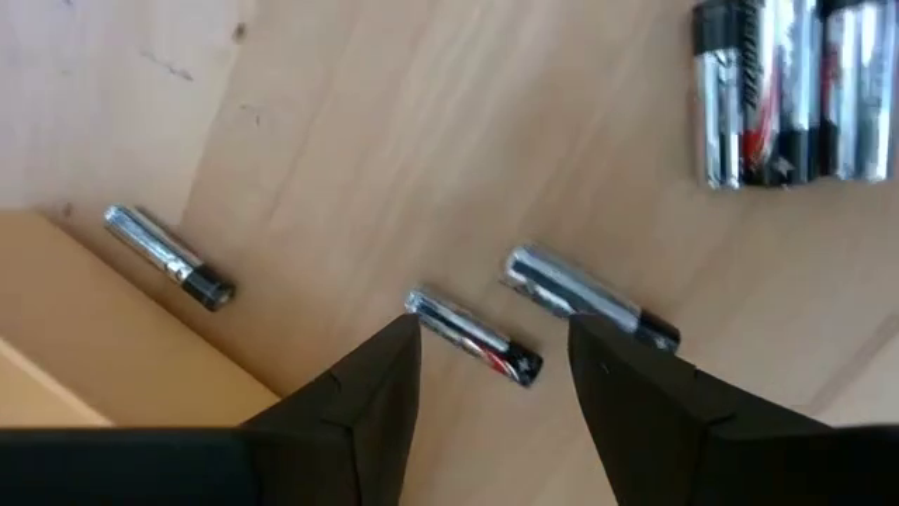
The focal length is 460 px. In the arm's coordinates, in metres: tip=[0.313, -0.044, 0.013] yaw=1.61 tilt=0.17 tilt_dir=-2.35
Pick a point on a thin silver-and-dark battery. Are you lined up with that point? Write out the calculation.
Thin silver-and-dark battery: pixel (471, 338)
Where the gripper would land: (497, 303)
Offset right in the picture: about -0.007 m
Offset up in the picture: about -0.009 m
Picture right, in the arm's axes = (cos(yaw), sin(yaw)) = (cos(1.61), sin(1.61)) = (-0.039, 0.999)
Picture up, in the arm's axes = (-sin(yaw), cos(yaw)) = (-0.999, -0.039)
Move = offset right * picture right + offset up * picture up = -0.007 * (-0.039, 0.999) + (-0.009) * (-0.999, -0.039) = (0.009, -0.007) m
Target = tip + move = (0.313, -0.044) + (0.009, -0.007) = (0.322, -0.051) m
Distance to move = sqrt(0.009^2 + (-0.007)^2) = 0.011 m
Lined up (within 0.02 m)? 0.011 < 0.02, so yes
